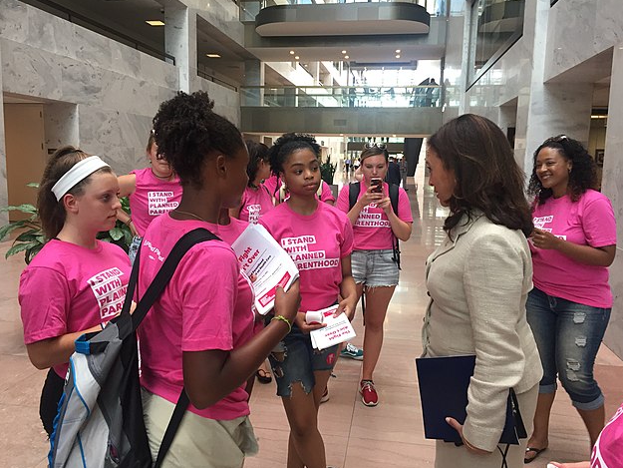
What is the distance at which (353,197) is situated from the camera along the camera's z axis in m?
4.23

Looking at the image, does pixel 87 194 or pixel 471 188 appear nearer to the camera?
pixel 471 188

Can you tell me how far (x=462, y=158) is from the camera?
163 cm

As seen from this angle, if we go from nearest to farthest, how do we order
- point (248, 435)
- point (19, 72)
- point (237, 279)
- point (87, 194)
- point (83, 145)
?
point (237, 279) → point (248, 435) → point (87, 194) → point (19, 72) → point (83, 145)

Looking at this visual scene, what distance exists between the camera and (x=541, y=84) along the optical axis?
7.30m

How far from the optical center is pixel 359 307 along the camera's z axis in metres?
6.41

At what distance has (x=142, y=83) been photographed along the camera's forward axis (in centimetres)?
1400

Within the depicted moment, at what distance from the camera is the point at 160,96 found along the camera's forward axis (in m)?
15.1

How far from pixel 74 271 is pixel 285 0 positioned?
27.4m

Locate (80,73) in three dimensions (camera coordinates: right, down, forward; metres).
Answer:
(-5.21, -3.61, 11.44)

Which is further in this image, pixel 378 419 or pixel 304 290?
pixel 378 419

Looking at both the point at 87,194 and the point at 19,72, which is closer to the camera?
the point at 87,194

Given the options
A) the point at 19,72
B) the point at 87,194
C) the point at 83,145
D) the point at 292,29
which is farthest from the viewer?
the point at 292,29

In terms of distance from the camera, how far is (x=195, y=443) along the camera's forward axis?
140 centimetres

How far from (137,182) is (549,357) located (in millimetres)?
3220

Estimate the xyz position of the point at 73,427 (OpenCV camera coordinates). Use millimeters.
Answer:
(-629, 511, 1343)

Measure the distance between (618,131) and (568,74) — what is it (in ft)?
7.12

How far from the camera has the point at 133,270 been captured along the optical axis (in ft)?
5.02

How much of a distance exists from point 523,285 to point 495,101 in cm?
1018

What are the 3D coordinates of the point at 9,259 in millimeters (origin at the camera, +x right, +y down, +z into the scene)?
(-5186, 445, 8722)

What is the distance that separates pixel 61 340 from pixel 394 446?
2256mm

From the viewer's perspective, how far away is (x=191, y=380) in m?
1.28

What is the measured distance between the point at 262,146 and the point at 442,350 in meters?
3.18
